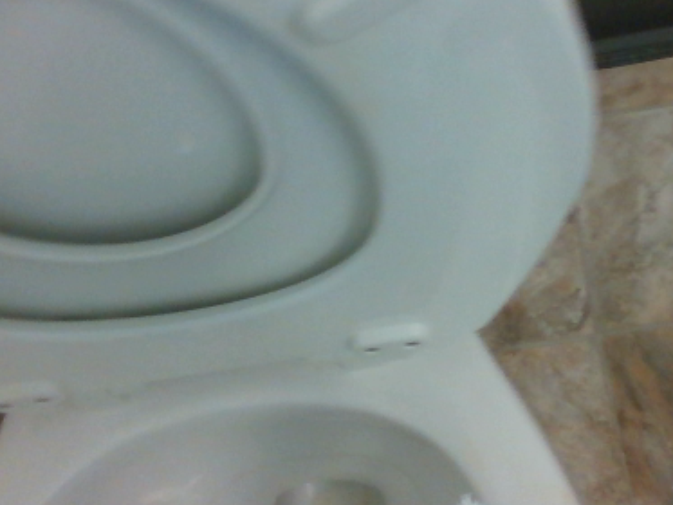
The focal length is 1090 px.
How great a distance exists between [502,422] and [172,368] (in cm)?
17.4

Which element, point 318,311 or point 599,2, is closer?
point 318,311

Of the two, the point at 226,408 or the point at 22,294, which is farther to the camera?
the point at 226,408

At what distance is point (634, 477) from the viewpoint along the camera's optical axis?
889mm

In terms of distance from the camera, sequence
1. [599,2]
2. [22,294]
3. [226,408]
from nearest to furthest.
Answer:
[22,294] < [226,408] < [599,2]

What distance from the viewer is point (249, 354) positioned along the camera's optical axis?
481 mm

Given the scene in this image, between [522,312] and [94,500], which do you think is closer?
[94,500]

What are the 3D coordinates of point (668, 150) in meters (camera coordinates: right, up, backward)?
(0.294, 0.090, -0.959)

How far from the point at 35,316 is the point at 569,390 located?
1.883 feet

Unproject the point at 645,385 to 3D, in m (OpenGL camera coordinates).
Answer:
(0.255, -0.109, -0.909)

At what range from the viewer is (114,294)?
440 mm

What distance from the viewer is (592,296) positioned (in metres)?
0.937

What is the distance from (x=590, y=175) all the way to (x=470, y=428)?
0.473m

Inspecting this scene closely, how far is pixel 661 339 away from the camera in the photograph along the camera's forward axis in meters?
0.917

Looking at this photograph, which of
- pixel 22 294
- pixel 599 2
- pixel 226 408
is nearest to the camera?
pixel 22 294

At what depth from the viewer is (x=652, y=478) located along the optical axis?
88.6cm

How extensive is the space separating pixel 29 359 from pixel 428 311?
0.166 metres

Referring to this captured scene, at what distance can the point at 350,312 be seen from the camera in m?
0.456

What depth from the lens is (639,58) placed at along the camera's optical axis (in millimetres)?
970

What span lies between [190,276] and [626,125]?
2.091 feet

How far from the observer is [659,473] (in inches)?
34.85

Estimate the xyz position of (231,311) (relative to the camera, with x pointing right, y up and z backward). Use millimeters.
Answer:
(-43, -24, -450)

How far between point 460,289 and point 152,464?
0.213 m
